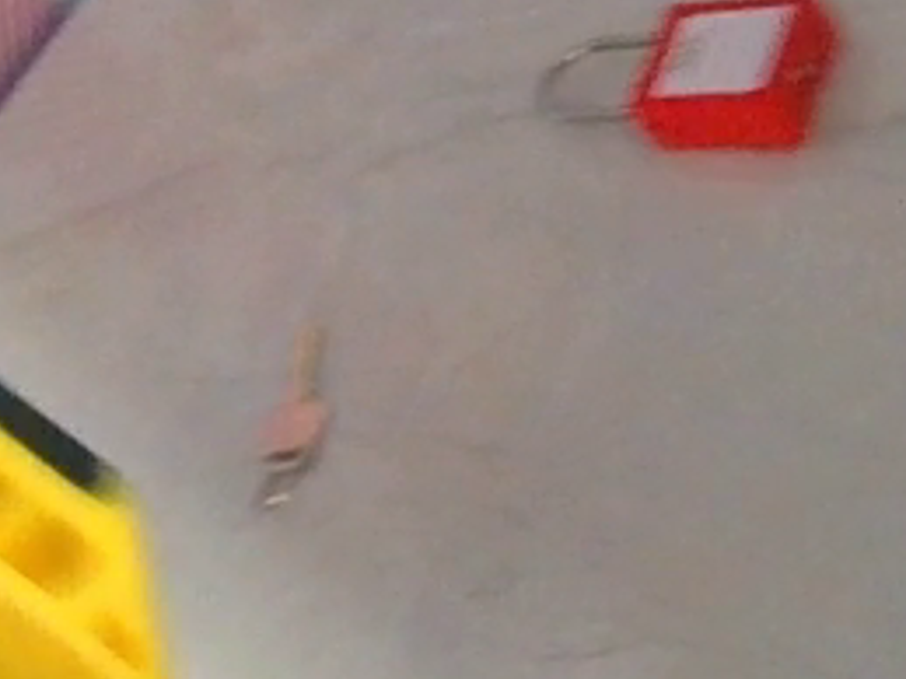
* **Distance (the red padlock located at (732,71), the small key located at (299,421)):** 16 centimetres
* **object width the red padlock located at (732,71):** 4 centimetres
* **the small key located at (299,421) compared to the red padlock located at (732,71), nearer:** The red padlock
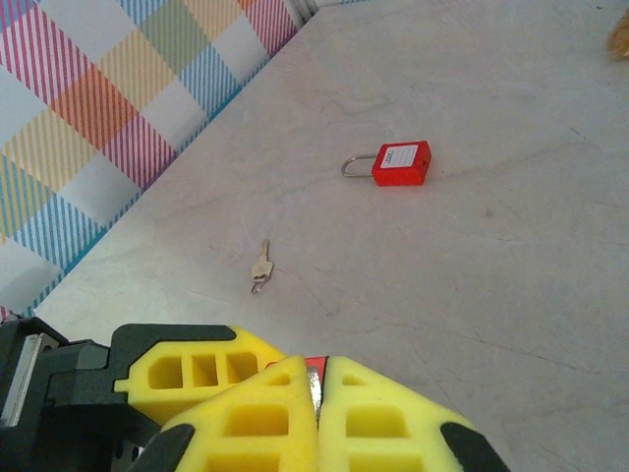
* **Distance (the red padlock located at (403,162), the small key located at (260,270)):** 17 centimetres
